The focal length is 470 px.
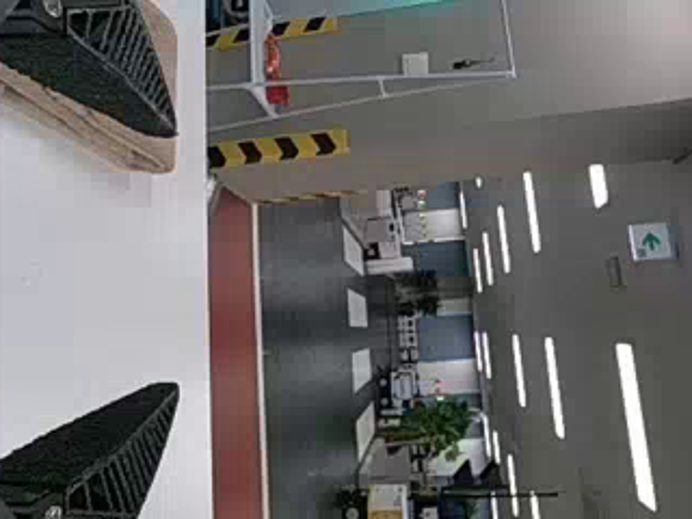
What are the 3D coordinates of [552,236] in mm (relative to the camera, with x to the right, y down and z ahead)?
(2528, -277, 5626)

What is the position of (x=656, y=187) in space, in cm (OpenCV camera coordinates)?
(206.2, -48.1, 300.9)

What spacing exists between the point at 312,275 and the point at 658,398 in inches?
125.95

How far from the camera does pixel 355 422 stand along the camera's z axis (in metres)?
6.465

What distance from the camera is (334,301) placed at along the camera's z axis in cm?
583.0

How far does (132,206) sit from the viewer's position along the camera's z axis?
0.517m

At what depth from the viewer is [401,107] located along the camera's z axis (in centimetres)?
224.2

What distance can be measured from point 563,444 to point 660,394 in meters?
3.122

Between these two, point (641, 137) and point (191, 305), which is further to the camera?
point (641, 137)

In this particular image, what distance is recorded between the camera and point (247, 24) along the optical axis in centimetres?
246.5

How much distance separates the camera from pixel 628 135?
7.741 feet

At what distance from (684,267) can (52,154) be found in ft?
10.846

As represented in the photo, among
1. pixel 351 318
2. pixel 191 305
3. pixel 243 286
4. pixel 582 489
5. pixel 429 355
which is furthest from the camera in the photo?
pixel 429 355

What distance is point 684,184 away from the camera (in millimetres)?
2686

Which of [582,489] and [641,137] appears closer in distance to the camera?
[641,137]

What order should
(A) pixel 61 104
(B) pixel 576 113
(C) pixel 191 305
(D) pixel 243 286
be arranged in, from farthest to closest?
(D) pixel 243 286
(B) pixel 576 113
(C) pixel 191 305
(A) pixel 61 104

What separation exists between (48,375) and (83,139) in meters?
0.207

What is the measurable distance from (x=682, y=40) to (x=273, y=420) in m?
3.256

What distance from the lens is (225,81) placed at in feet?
7.970

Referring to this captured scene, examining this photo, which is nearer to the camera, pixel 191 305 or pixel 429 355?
pixel 191 305

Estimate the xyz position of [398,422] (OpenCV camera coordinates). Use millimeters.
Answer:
(1011, 3095, 8863)

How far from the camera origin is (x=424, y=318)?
10009 millimetres

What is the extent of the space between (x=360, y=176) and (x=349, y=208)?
178.57 inches
